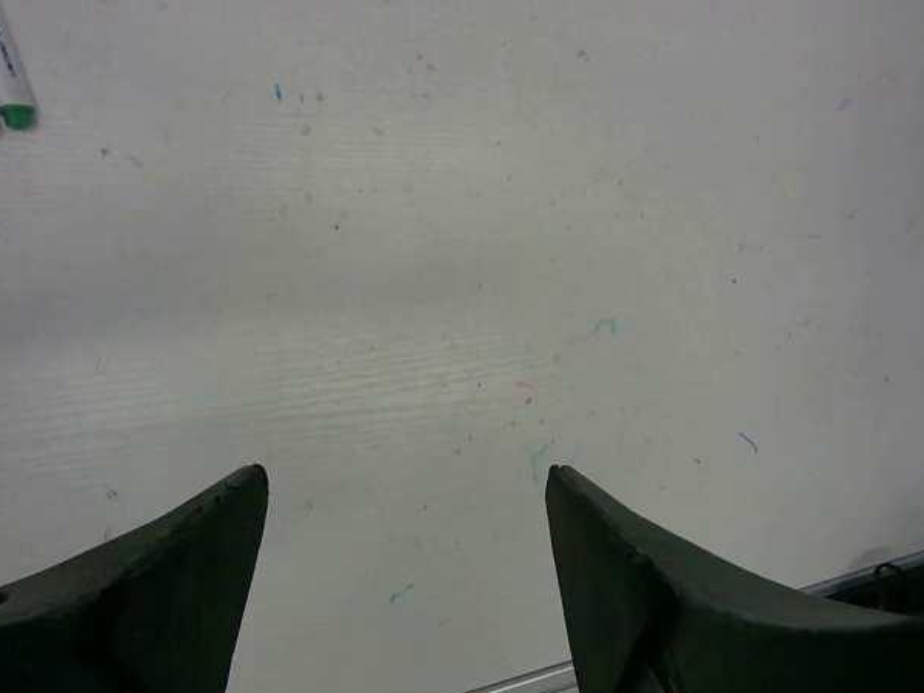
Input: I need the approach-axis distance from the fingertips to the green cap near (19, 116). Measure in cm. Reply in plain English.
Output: Measured along the approach axis, the fingertips are short of the green cap near (19, 116) by 15 cm.
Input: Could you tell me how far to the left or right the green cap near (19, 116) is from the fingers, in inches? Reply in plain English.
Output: The sideways correction needed to align the end effector with the green cap near (19, 116) is 6 in to the left.
